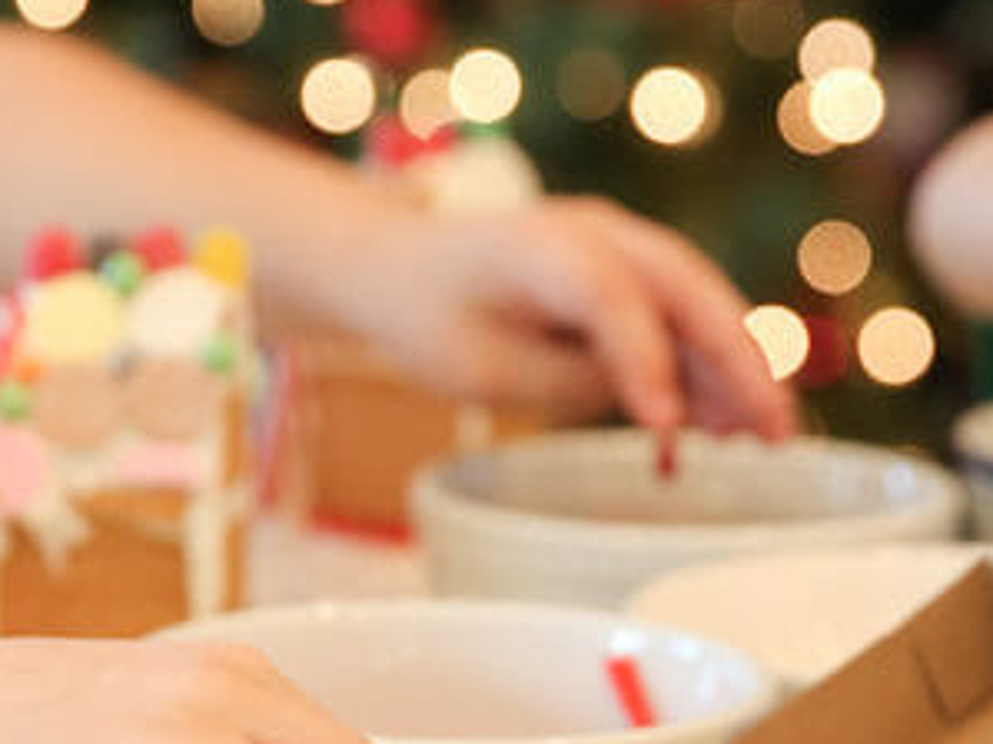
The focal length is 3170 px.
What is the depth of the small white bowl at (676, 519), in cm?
149.0
